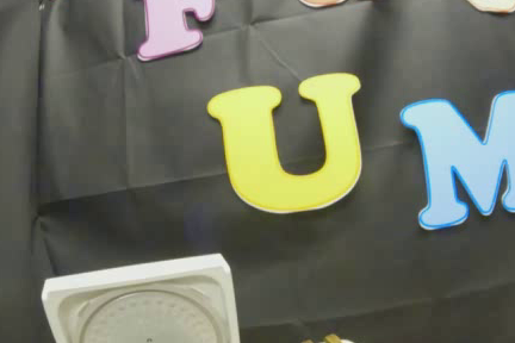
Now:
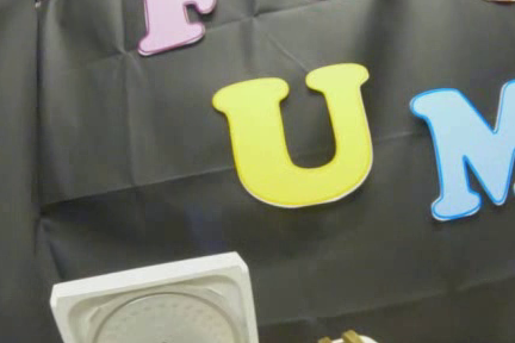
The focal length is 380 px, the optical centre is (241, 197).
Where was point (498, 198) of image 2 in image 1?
[486, 208]
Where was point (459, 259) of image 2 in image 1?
[445, 267]
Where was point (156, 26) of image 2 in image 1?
[156, 32]
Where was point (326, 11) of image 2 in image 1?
[321, 20]
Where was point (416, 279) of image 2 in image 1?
[402, 286]
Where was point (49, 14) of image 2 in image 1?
[52, 17]
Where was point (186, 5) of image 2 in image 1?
[185, 12]
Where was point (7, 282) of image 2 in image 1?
[2, 277]
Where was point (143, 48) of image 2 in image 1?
[142, 53]
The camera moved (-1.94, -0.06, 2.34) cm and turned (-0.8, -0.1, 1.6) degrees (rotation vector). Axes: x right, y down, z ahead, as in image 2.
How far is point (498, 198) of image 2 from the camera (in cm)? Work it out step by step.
Same point in image 1: (486, 208)
Lens distortion: too large to triangulate
Depth by eye ≈ 75.5 cm
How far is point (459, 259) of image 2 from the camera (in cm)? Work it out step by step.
Same point in image 1: (445, 267)
Lens distortion: too large to triangulate
Depth by eye ≈ 78.4 cm
